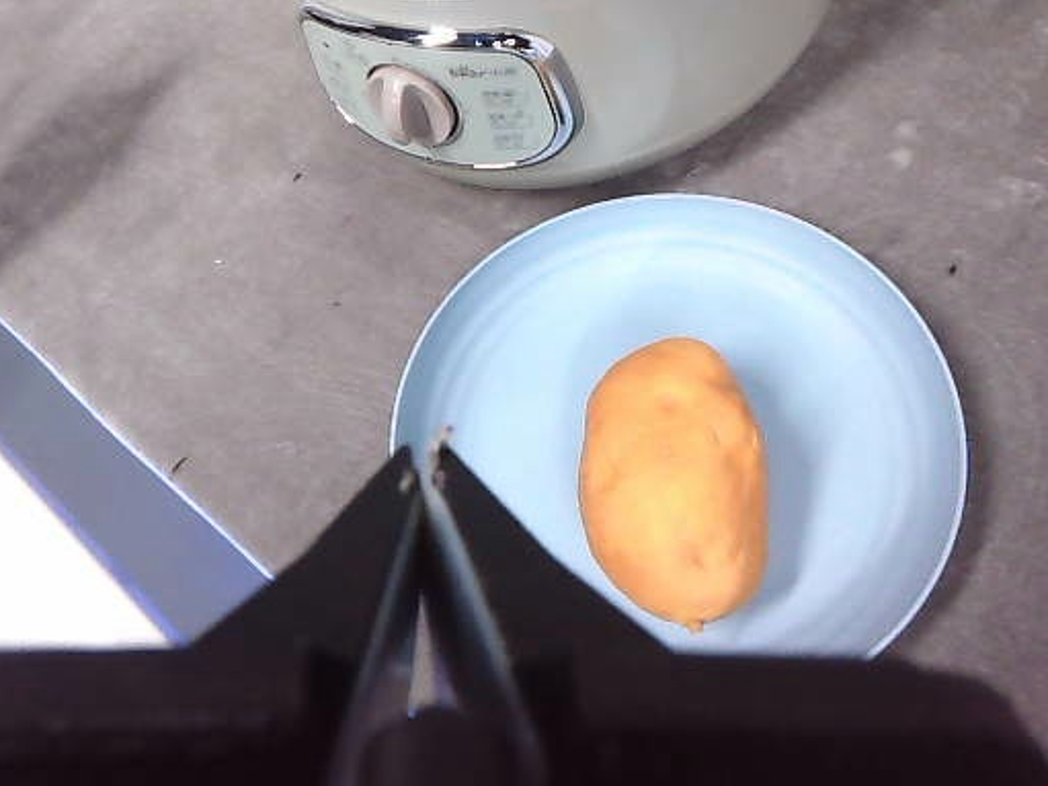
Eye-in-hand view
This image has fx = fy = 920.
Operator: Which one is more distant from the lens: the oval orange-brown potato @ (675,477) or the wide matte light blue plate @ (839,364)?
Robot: Probably the wide matte light blue plate.
